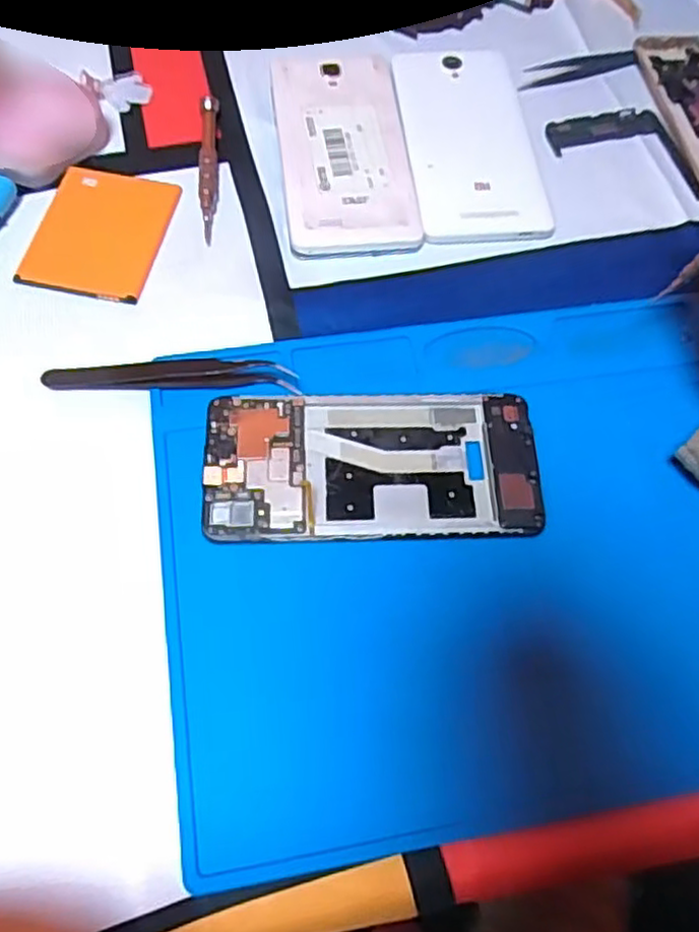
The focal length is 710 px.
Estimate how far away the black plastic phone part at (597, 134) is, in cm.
43.5
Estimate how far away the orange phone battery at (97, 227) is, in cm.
37.7
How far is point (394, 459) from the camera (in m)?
0.320
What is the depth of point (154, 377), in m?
0.327
